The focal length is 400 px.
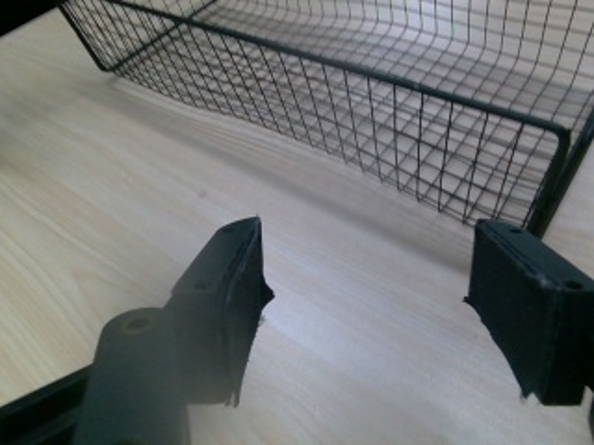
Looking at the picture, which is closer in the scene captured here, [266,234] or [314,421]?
[314,421]

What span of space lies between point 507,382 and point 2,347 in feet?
0.786

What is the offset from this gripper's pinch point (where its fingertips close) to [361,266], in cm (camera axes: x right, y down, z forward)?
(1.3, 1.5, 8.7)

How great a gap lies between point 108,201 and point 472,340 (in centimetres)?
22.9

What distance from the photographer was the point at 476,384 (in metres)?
0.154

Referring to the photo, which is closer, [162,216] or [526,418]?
[526,418]

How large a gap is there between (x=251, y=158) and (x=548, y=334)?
0.218 meters

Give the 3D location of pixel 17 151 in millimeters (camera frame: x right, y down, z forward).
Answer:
(-214, -55, 328)

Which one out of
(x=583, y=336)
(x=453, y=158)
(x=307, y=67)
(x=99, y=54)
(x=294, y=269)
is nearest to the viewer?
(x=583, y=336)

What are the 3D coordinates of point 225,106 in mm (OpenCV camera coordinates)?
(-53, -87, 307)

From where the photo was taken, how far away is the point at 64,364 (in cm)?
20.2

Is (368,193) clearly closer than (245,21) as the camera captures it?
Yes

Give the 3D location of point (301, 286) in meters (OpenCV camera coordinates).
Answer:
(0.003, 0.031, 0.199)

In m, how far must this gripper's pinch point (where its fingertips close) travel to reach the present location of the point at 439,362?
0.083

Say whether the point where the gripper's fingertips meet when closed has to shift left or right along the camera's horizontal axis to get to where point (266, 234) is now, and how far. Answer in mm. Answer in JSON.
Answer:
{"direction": "left", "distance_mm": 35}

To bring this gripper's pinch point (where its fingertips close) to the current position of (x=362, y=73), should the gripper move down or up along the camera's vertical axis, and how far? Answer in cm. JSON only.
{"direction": "up", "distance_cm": 6.7}

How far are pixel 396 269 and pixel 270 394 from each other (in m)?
0.080

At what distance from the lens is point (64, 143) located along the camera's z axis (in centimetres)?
32.0

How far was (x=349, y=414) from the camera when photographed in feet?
0.519

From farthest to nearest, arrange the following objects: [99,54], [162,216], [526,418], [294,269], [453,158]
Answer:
[99,54]
[162,216]
[453,158]
[294,269]
[526,418]

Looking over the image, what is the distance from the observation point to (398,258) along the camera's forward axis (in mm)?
197

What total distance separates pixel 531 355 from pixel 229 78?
29.0 cm

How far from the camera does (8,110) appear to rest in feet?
1.216

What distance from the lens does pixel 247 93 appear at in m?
0.312

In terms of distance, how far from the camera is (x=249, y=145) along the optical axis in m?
0.273

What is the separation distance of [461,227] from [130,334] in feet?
0.571

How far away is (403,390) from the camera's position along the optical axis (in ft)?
0.522
